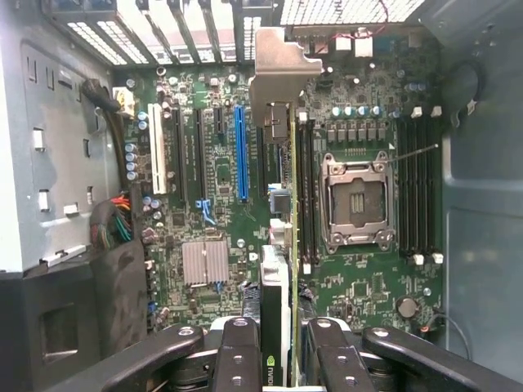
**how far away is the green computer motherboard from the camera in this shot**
0.32 meters.

